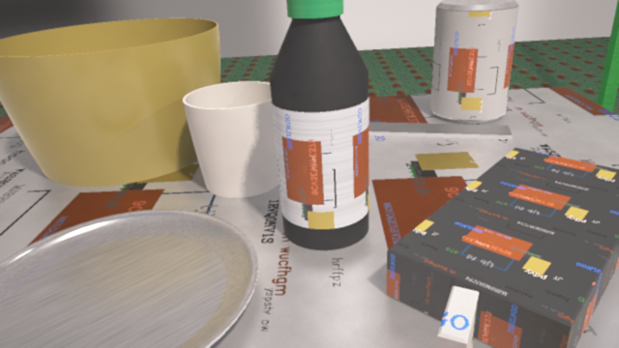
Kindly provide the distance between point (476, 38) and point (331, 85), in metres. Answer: 0.244
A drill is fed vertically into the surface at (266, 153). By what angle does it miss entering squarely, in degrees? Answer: 84
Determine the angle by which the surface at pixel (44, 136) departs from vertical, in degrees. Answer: 10
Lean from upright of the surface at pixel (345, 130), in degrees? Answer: 0
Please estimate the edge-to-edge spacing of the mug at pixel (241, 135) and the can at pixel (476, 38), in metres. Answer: 0.164
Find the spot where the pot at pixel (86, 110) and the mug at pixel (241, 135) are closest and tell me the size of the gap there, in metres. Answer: 0.013
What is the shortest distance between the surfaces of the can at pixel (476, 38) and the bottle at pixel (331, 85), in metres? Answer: 0.195
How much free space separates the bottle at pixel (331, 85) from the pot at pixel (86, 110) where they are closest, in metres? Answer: 0.115
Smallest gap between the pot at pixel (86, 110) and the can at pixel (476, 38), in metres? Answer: 0.204
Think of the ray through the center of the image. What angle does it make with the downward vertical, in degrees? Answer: 65
